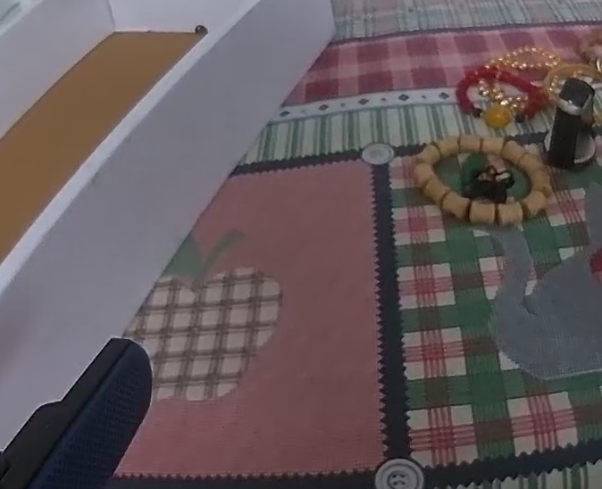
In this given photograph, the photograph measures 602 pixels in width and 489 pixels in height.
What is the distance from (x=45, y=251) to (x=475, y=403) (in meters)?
0.23

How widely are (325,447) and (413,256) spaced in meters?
0.13

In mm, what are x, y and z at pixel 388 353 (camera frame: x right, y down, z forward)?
(46, 59, 289)

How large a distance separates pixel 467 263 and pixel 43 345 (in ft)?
0.82

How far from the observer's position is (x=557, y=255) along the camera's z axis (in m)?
0.31

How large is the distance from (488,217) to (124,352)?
275 mm

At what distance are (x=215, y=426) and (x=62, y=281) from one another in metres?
0.11

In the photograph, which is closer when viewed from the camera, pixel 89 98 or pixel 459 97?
pixel 459 97

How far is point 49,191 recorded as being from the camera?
448mm

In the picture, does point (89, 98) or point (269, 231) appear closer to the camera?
point (269, 231)

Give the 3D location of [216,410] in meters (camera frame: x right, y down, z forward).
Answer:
(-0.047, 0.091, 0.291)

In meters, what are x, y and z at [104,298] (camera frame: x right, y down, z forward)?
(-0.118, 0.034, 0.317)

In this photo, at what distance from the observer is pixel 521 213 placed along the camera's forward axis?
12.77 inches

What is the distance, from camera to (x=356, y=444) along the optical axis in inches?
10.30

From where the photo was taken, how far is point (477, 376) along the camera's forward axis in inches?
10.53

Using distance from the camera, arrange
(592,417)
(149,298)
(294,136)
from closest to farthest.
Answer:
1. (592,417)
2. (149,298)
3. (294,136)

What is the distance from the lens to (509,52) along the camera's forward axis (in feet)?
1.44

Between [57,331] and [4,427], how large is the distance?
0.209 feet

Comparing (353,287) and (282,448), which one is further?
(353,287)

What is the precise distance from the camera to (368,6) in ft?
1.76

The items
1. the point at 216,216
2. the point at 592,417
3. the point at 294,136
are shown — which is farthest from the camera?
the point at 294,136

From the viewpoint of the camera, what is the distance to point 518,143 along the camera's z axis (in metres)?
0.37

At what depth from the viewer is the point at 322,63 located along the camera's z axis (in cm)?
48.2
